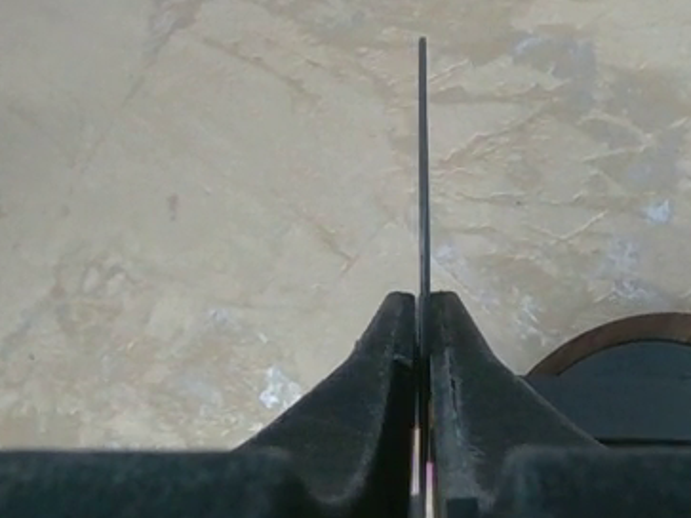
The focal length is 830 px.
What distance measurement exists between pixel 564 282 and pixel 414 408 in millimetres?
163

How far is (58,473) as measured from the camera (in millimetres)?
36

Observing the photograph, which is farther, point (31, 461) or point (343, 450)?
point (343, 450)

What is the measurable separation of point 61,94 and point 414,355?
11.90 inches

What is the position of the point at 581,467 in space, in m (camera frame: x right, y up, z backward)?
(0.010, -0.009, -0.034)

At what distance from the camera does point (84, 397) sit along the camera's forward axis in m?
0.29

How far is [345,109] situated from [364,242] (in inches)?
2.26

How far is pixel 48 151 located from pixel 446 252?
186mm

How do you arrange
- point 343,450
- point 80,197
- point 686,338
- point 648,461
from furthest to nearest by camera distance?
point 80,197 → point 686,338 → point 343,450 → point 648,461

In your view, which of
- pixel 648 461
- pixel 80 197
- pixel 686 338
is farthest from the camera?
pixel 80 197

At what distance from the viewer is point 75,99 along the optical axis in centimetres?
36.5

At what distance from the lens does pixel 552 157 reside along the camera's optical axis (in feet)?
0.87

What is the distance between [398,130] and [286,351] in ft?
0.28

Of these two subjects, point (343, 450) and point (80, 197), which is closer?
point (343, 450)

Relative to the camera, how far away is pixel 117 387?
292 mm

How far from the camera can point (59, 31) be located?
390mm

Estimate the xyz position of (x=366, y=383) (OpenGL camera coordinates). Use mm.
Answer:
(3, -15, -100)

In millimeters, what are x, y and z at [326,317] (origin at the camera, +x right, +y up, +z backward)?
(-5, -19, -272)

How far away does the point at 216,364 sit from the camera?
28.1cm

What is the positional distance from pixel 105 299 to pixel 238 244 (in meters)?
0.05

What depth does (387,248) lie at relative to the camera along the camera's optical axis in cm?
27.4

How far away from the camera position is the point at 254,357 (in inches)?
10.89
